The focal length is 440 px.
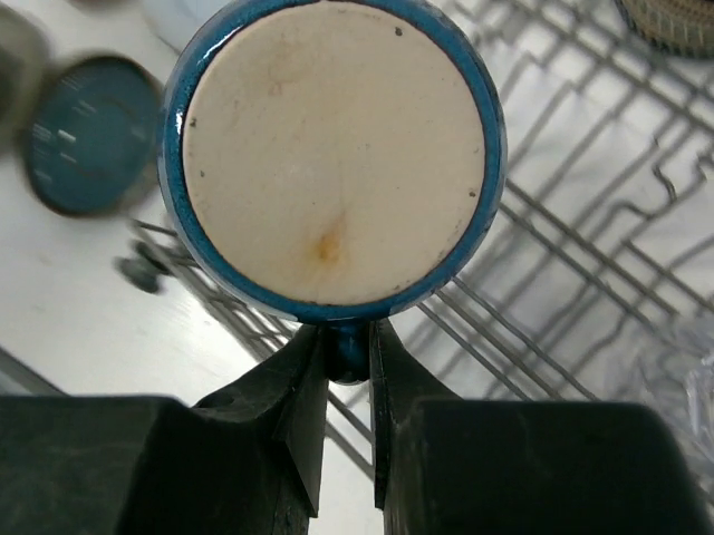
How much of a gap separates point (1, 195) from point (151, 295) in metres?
0.181

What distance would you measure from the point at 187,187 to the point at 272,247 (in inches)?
0.90

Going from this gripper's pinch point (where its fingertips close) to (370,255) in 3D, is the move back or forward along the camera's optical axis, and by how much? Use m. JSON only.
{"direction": "back", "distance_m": 0.049}

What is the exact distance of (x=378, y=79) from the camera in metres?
0.093

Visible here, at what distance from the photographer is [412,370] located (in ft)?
0.300

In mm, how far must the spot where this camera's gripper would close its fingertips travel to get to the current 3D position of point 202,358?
222

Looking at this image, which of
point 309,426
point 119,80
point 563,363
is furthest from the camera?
point 119,80

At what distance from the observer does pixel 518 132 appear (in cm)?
29.5

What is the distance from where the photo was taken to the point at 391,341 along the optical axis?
4.33 inches

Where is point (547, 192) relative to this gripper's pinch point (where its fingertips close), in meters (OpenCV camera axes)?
(0.124, -0.066, 0.137)

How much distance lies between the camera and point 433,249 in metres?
0.100

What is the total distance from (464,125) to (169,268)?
194 millimetres

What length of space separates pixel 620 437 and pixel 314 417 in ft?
0.239

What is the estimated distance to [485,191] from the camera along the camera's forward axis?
0.322ft

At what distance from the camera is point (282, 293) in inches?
4.01

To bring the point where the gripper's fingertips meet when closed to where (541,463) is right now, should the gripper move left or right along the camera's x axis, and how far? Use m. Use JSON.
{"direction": "right", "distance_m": 0.018}

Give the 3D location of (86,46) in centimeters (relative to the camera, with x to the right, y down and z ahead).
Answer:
(-24.5, -19.2, 38.1)

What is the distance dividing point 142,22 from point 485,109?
0.392 m

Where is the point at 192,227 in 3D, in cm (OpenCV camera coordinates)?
(-3.9, -0.8, 9.9)

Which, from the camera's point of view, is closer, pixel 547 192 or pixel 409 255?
pixel 409 255

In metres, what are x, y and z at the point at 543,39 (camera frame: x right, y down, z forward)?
(0.121, -0.154, 0.296)

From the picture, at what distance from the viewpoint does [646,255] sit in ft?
0.885

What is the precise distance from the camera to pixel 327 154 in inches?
3.78

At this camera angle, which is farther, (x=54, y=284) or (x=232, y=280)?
(x=54, y=284)

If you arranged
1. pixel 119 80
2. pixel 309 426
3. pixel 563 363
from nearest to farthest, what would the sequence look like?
1. pixel 309 426
2. pixel 563 363
3. pixel 119 80

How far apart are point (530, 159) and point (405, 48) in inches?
8.84
